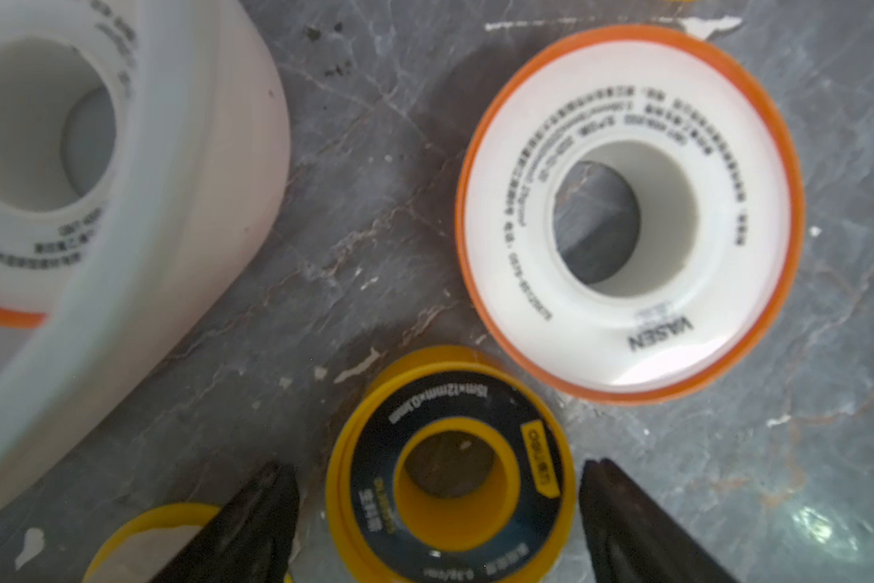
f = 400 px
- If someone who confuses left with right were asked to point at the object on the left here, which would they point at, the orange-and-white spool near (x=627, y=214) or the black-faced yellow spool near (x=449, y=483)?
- The orange-and-white spool
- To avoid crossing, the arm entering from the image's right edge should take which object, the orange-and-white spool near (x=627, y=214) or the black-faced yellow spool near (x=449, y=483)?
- The orange-and-white spool
